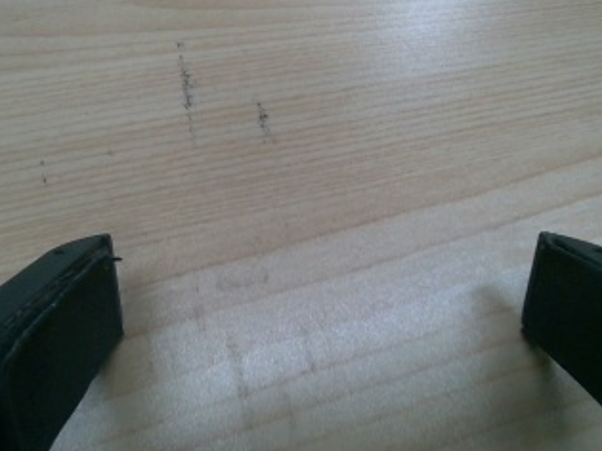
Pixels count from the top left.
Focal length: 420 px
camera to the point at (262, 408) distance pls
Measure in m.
approx. 0.089 m
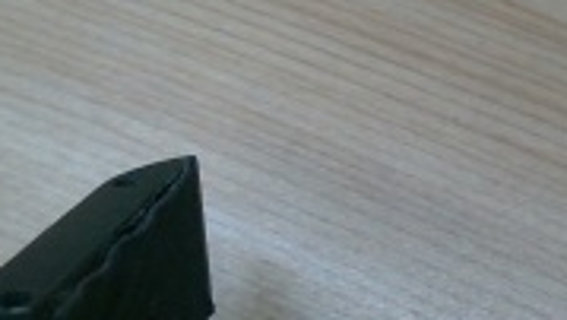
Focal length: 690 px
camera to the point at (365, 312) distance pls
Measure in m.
approx. 0.109 m
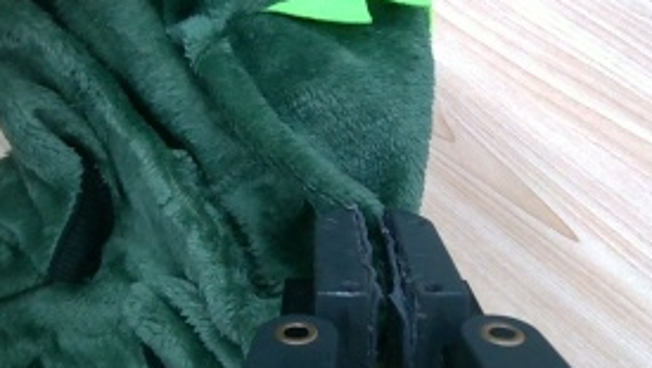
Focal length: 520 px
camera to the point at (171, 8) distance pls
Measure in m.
approx. 0.127 m
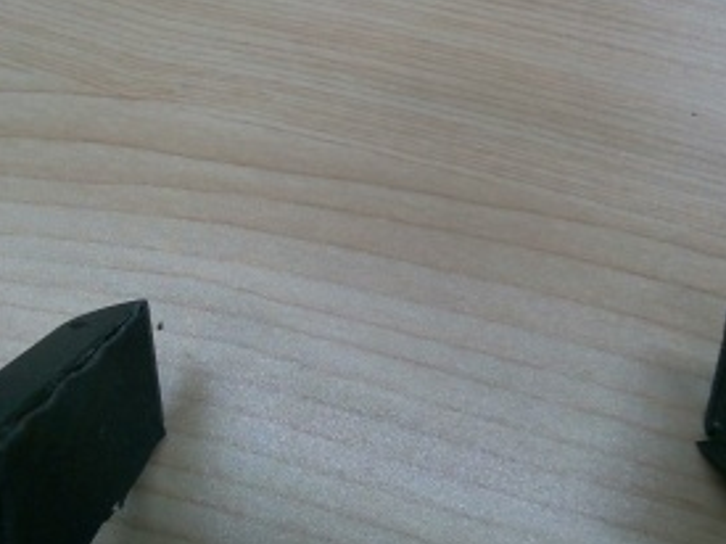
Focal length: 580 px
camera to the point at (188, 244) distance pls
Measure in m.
approx. 0.113 m
